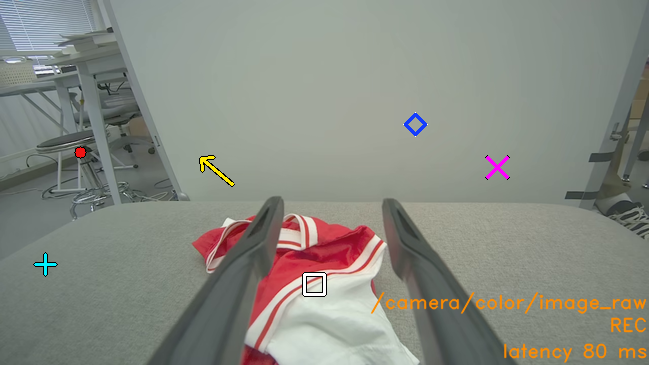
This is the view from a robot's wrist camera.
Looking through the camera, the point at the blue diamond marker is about 57.9 cm away.
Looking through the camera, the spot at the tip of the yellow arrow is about 80.6 cm away.
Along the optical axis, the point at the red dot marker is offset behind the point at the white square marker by 109.8 cm.
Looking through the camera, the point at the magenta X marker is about 57.2 cm away.
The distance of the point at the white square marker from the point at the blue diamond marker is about 48.2 cm.
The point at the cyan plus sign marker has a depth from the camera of 38.5 cm.
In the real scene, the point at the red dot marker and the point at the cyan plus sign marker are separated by 130.1 cm, point to point.
